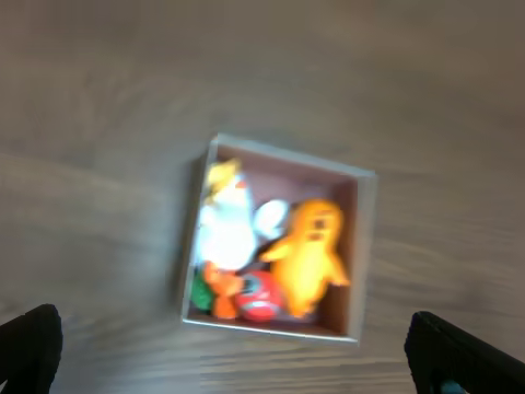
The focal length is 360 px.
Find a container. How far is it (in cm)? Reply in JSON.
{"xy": [270, 326], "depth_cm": 38.6}
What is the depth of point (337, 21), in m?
0.550
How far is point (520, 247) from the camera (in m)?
0.587
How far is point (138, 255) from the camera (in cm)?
42.4
